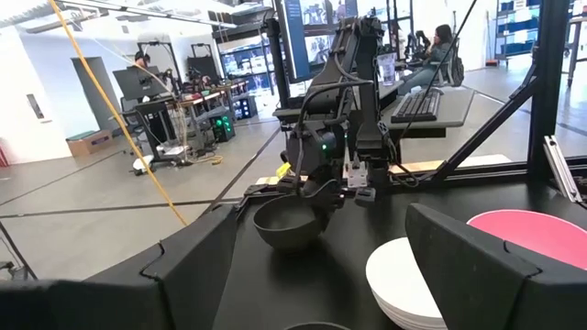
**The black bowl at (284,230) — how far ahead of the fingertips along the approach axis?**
372 mm

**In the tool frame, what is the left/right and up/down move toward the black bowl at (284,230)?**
Left: 32 mm and down: 236 mm

